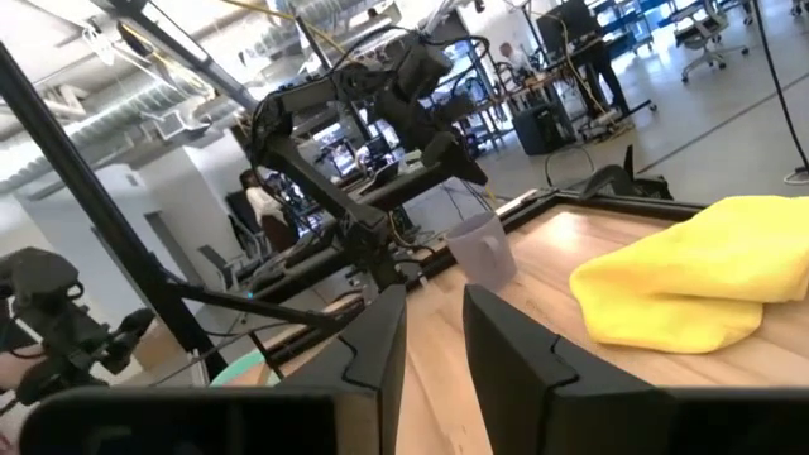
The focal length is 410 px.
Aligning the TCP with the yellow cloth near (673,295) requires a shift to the right.
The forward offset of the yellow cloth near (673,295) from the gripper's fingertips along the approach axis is 0.241 meters.
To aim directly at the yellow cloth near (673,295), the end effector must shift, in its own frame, down.
